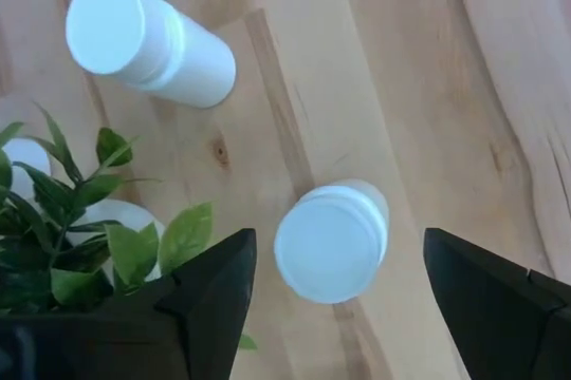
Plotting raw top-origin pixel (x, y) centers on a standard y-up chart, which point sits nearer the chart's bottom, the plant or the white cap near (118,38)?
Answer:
The white cap
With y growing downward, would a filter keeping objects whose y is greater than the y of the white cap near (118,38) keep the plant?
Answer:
Yes
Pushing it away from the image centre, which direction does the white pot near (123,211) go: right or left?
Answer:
Left
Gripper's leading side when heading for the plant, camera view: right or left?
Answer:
Left
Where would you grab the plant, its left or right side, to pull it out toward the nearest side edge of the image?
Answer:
Left
